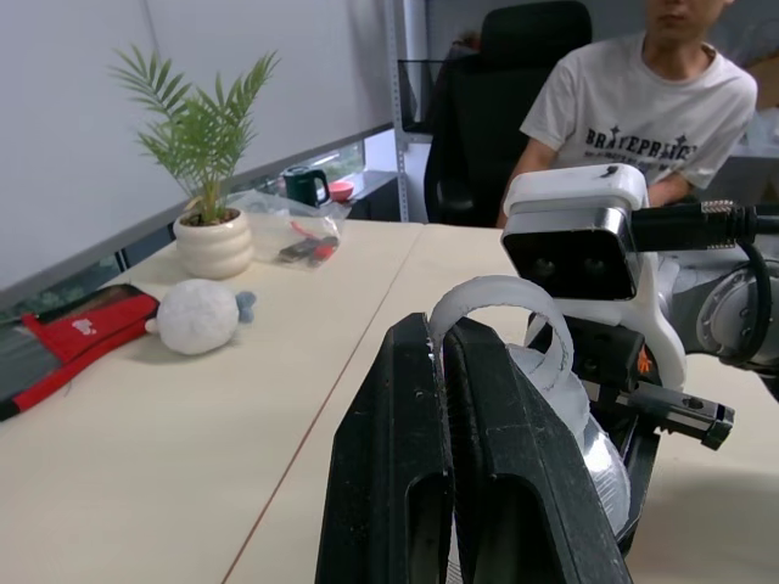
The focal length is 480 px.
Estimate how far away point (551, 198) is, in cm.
15.8
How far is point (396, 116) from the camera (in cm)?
172.0
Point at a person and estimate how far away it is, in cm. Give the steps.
Location: (645, 111)
Edge pixels: (550, 74), (753, 115)
Size in pixels = √((753 - 550)² + (115 - 74)²) = 207 px
Real size ≈ 44.4 cm
Depth = focal length · real size / size in pixels = 480 · 44.4 / 207 = 103.0 cm
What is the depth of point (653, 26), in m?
0.934
